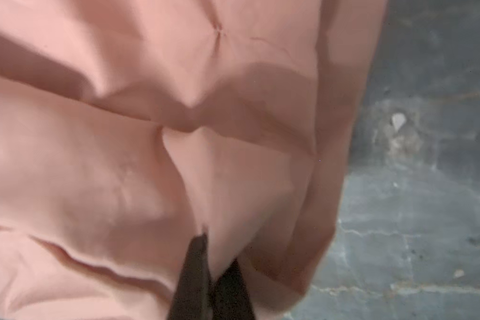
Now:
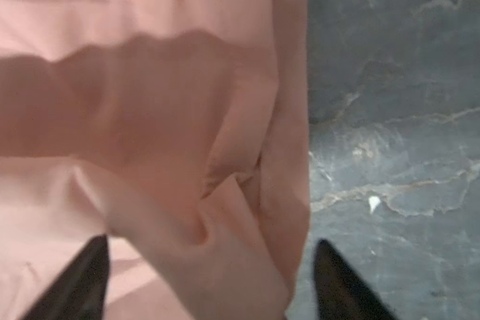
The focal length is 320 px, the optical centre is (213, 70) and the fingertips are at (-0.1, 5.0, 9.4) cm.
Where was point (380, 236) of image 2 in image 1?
[405, 164]
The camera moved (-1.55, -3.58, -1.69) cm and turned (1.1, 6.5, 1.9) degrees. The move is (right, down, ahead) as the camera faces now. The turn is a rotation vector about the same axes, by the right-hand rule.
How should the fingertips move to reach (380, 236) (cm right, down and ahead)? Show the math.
Match in image 1: (405, 164)
Lens distortion: small
Corrected for the turn = (405, 164) rotated by (-1.1, -6.5, -1.9) degrees = (362, 159)
Disparity in y = 159 - 236 = -77 px
Pixels from centre = 159 - 70 = 89 px
Depth = (focal length · move down - pixels from centre · move ahead) / disparity = (320 · (-3.58) - 89 · (-1.69)) / (-77) = (-1145.6 - (-150.41)) / (-77) = -995.19 / (-77) = 12.9 cm
Right of the camera ≈ 6.7 cm
Down from the camera ≈ 6.3 cm
Offset = (right, down, depth) - fingertips = (6.7, 6.3, 12.9) - (-0.1, 5.0, 9.4) = (6.8, 1.3, 3.5) cm
Would closing now pinch that exact spot? no
